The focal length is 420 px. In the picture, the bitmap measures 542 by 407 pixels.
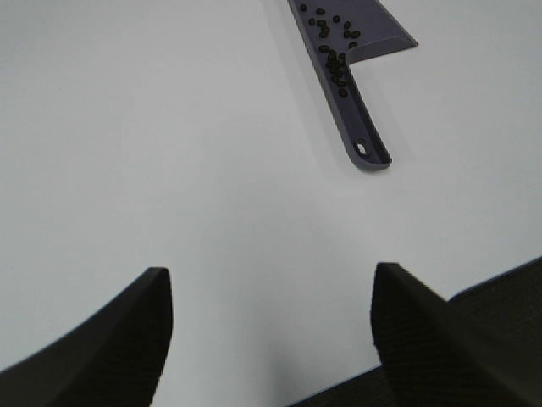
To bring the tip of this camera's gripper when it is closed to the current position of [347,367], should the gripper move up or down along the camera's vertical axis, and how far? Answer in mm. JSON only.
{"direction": "down", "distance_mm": 101}

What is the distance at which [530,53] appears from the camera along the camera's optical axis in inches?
16.58

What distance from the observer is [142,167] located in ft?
1.31

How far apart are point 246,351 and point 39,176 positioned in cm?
25.7

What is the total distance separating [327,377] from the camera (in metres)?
0.30

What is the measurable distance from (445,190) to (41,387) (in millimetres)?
356

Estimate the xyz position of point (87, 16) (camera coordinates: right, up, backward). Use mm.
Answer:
(-217, 201, -504)

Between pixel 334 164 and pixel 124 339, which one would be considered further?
pixel 334 164

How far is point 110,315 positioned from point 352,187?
30.3 centimetres

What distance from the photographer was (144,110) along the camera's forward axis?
16.81 inches

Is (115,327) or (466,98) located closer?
(115,327)

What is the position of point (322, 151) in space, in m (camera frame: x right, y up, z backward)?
(0.049, 0.031, -0.389)

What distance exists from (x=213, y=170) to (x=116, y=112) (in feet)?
0.41

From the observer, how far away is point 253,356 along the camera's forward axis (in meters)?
0.32

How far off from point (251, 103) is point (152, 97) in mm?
104

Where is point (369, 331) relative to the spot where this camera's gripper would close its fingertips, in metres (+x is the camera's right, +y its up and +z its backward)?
(0.075, -0.078, -0.195)

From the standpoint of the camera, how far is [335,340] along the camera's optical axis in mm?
315

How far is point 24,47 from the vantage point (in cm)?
48.5

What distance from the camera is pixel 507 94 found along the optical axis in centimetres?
40.3

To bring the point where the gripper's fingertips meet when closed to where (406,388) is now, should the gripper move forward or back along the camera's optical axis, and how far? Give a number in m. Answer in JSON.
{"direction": "back", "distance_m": 0.023}

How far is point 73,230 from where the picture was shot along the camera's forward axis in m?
0.38

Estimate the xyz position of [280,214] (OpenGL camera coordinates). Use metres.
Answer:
(0.010, -0.026, -0.365)

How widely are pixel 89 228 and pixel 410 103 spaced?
0.32 meters

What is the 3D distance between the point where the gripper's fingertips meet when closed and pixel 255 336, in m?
0.22
